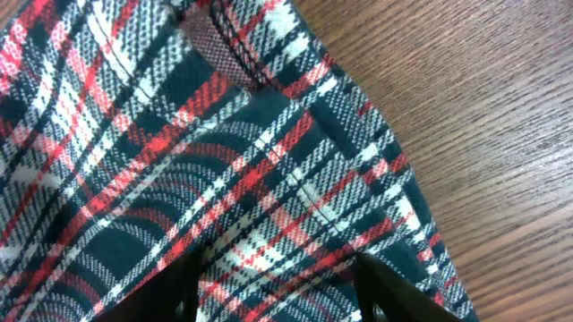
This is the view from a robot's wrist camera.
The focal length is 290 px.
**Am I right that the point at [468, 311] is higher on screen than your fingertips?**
no

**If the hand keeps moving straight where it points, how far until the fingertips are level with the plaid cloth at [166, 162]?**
1.0 centimeters

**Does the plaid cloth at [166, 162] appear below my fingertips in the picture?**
no

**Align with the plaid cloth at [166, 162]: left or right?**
left

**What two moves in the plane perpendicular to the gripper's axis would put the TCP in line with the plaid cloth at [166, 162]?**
left by 3.7 centimeters; up by 3.3 centimeters

